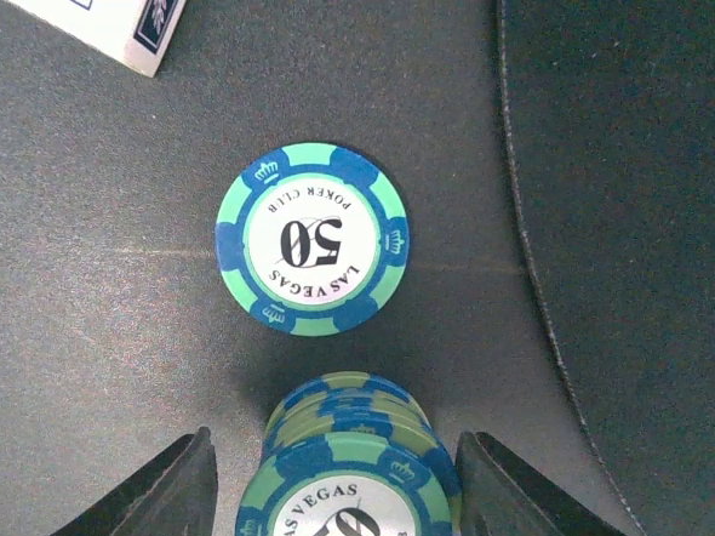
vertical offset of the blue disc located at column 312, row 231 from the tool axis in the gripper frame (cm)?
up: 4.1 centimeters

Is the blue disc located at column 312, row 231 still farther away than 1 centimeter along the line the tool tip is pointing?
yes

Looking at the image, how far left or right of the fingertips is the blue disc located at column 312, row 231 (cm)?
left: 0.5 centimeters

